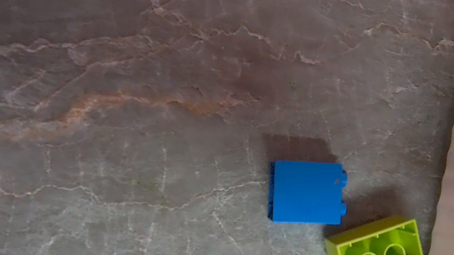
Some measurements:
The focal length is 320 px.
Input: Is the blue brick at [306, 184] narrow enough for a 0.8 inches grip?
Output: no
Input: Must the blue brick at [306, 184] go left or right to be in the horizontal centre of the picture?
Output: left
